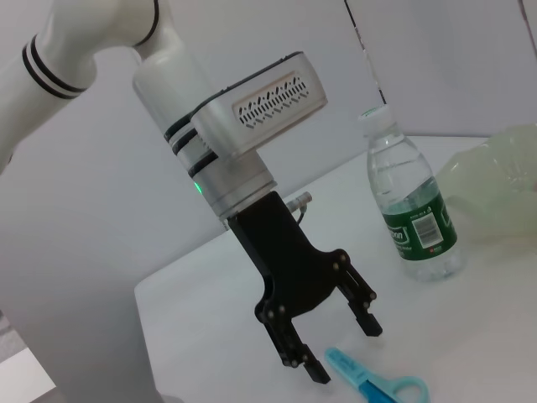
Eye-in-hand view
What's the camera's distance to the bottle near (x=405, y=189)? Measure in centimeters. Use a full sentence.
The distance between the lens and the bottle near (x=405, y=189) is 47.7 cm.
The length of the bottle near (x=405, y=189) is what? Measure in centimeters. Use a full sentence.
The longest visible dimension of the bottle near (x=405, y=189) is 18.2 cm.
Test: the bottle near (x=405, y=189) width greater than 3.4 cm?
yes
